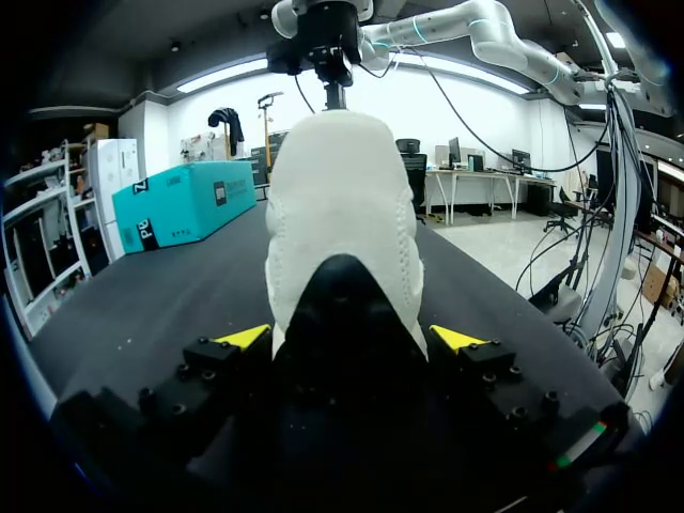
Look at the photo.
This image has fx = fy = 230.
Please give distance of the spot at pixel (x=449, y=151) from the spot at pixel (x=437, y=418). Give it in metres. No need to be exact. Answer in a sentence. The spot at pixel (x=449, y=151) and the spot at pixel (x=437, y=418) are 3.73 metres apart.
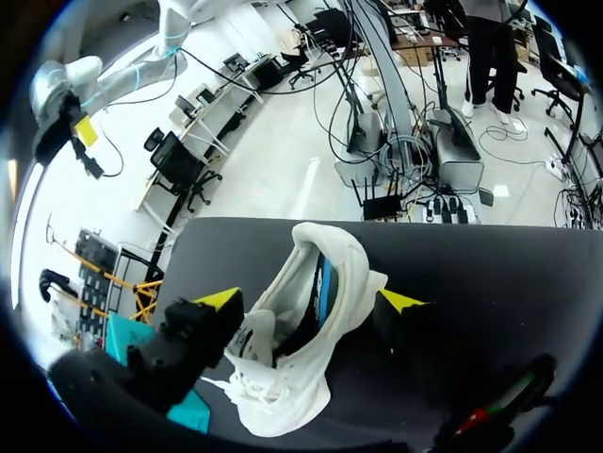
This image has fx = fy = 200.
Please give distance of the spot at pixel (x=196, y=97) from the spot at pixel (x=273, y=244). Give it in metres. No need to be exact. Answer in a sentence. The spot at pixel (x=196, y=97) and the spot at pixel (x=273, y=244) are 3.32 metres apart.
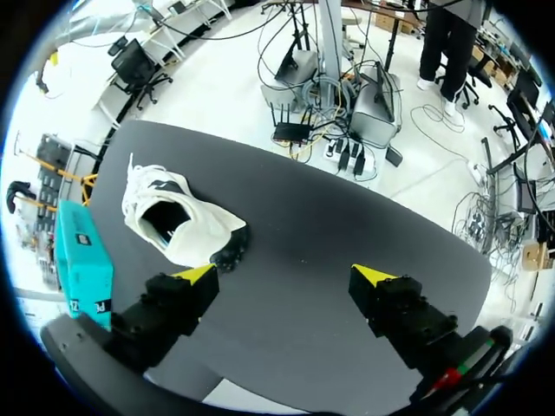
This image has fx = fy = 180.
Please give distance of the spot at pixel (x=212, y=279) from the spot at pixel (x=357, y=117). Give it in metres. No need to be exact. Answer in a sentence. The spot at pixel (x=212, y=279) and the spot at pixel (x=357, y=117) are 0.92 metres apart.
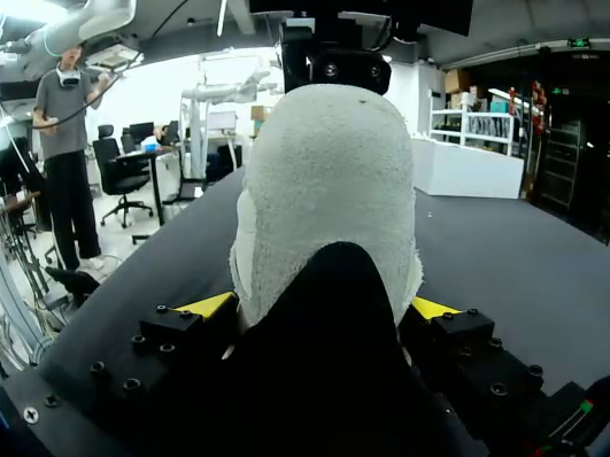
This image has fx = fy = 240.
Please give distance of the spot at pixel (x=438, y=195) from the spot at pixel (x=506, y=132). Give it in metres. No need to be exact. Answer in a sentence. The spot at pixel (x=438, y=195) and the spot at pixel (x=506, y=132) are 3.24 metres apart.
